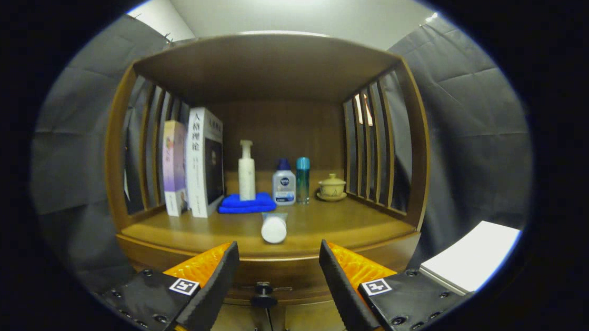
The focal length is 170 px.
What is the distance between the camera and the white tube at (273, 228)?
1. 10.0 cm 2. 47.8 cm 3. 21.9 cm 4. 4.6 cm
3. 21.9 cm
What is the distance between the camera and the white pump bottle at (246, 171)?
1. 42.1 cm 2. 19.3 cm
1. 42.1 cm
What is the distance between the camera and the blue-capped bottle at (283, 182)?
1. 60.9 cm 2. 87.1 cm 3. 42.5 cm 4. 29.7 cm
3. 42.5 cm
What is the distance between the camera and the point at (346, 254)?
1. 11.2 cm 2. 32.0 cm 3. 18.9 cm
1. 11.2 cm
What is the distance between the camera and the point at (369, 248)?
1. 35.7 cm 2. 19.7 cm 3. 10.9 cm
2. 19.7 cm
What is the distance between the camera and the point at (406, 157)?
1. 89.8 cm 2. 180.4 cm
1. 89.8 cm
